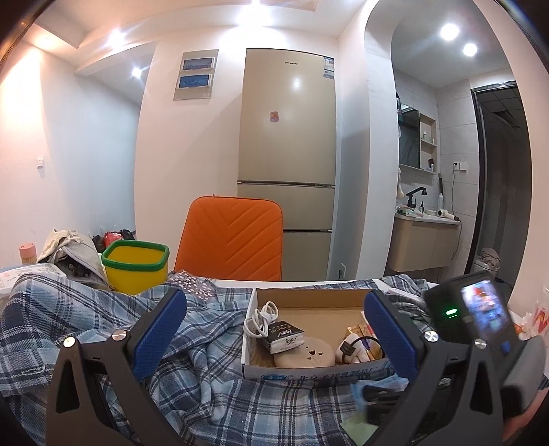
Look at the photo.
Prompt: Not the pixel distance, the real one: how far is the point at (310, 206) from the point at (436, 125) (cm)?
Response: 184.0 cm

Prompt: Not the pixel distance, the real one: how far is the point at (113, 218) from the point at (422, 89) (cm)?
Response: 435.4 cm

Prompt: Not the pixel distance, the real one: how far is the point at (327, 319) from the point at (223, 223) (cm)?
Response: 46.1 cm

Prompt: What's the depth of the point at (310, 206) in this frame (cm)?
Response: 110.1 cm

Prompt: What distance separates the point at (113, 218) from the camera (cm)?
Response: 252.1 cm

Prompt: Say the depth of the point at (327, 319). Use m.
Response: 0.343 m

